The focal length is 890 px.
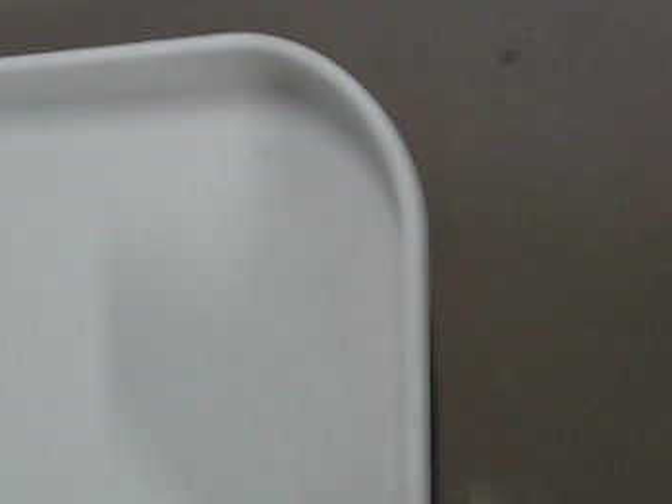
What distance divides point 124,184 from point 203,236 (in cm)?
2.1

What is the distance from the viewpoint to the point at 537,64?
183mm

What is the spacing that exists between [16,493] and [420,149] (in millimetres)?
113

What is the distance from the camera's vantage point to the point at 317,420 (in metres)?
0.178

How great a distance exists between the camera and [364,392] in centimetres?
17.6

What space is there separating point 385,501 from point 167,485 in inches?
1.78

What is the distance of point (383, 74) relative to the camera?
0.633ft

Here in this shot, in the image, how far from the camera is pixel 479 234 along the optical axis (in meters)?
0.190

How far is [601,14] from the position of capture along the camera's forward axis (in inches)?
7.05

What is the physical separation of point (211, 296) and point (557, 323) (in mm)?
72

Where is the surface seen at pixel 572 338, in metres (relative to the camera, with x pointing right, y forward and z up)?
(0.049, 0.186, -0.018)

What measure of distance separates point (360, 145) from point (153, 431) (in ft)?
0.237

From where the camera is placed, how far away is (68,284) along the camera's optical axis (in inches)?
7.54

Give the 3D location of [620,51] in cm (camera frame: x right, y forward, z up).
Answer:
(5.7, 17.8, 4.1)

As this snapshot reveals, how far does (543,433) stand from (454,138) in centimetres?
6.5

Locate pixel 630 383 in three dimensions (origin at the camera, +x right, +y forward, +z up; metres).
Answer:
(0.060, 0.183, -0.027)

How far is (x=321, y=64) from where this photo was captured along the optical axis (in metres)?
0.178

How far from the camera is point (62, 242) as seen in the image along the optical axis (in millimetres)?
192
